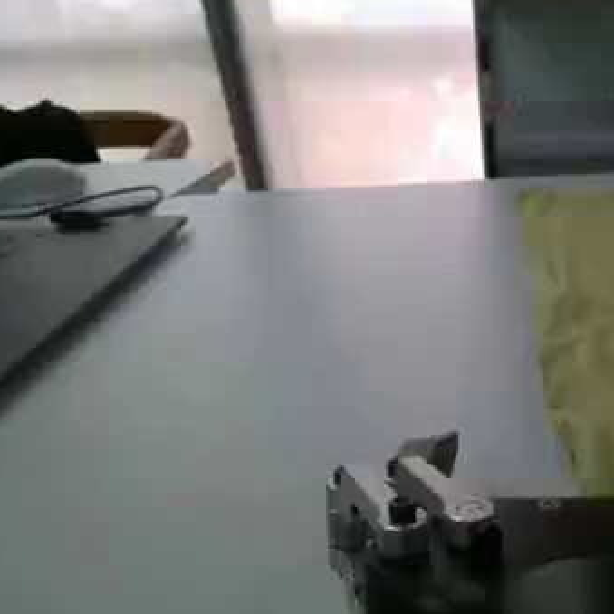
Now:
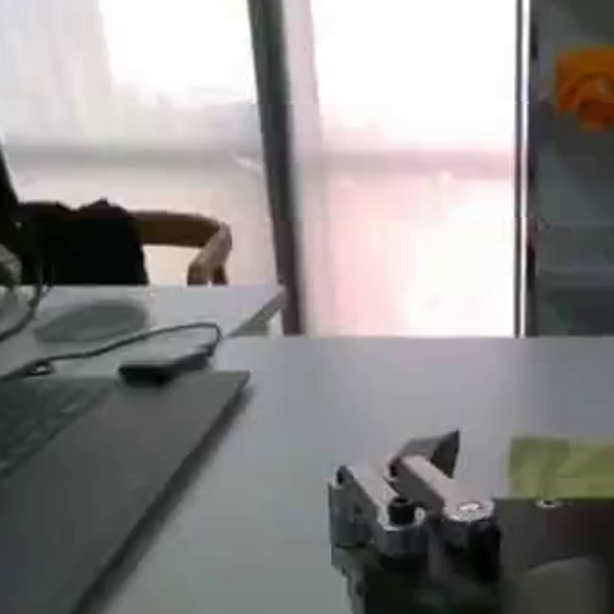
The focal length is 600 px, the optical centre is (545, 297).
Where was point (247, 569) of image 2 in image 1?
[173, 355]
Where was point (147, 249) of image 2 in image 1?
[103, 151]
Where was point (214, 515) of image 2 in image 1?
[145, 321]
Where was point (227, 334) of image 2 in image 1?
[170, 194]
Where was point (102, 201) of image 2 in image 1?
[45, 103]
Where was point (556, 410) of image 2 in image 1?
[493, 231]
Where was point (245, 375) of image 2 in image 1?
[181, 219]
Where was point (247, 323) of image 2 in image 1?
[193, 184]
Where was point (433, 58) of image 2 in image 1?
out of view
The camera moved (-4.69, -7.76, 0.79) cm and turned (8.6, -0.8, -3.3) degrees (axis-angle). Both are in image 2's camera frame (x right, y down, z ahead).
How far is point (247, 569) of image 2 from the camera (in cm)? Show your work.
Match in image 1: (173, 355)
Lens distortion: small
Corrected for the turn = (173, 355) rotated by (-8.6, 0.8, 3.3) degrees = (171, 425)
Parallax in y = 425 − 569 = -144 px
Pixels from centre = 425 − 297 = 128 px
Depth = (focal length × move down − pixels from centre × move ahead) ÷ parallax = (600 × (-7.76) − 128 × 0.79) ÷ (-144) = (-4656 − 101.12) ÷ (-144) = -4757.12 ÷ (-144) = 33.0 cm
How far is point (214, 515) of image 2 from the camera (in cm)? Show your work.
Match in image 1: (145, 321)
Lens distortion: small
Corrected for the turn = (145, 321) rotated by (-8.6, 0.8, 3.3) degrees = (148, 389)
Parallax in y = 389 − 515 = -126 px
Pixels from centre = 389 − 297 = 92 px
Depth = (focal length × move down − pixels from centre × move ahead) ÷ parallax = (600 × (-7.76) − 92 × 0.79) ÷ (-126) = (-4656 − 72.68) ÷ (-126) = -4728.68 ÷ (-126) = 37.5 cm
